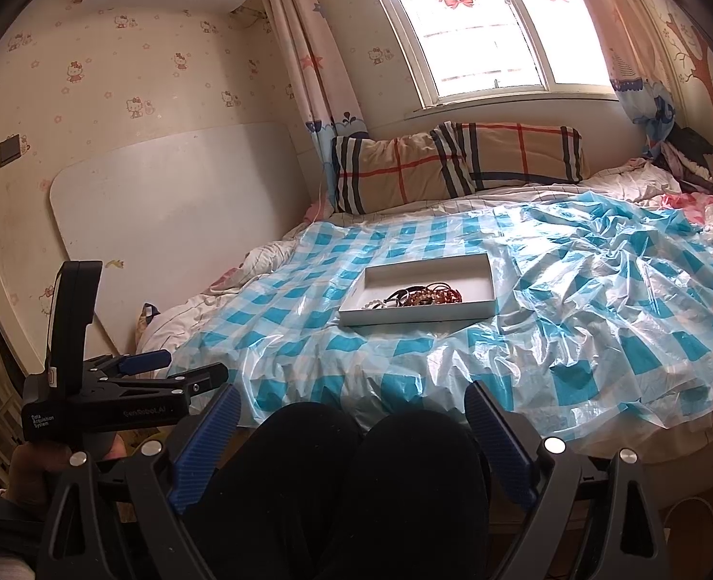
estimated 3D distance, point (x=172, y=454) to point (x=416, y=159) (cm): 130
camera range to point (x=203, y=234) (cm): 100
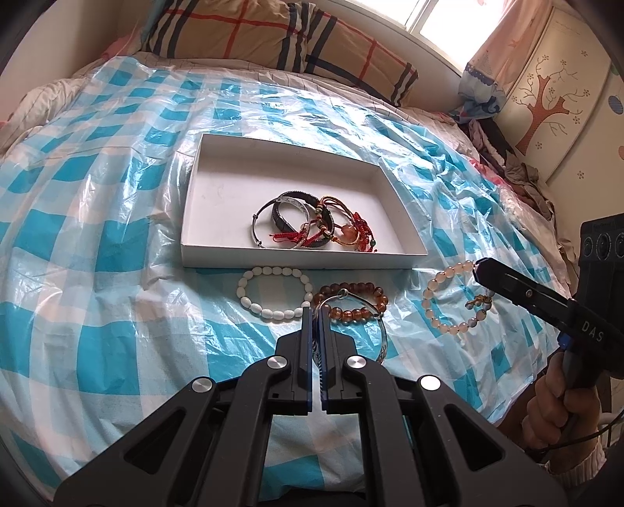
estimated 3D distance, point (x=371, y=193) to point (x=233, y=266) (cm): 27
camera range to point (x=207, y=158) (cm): 30
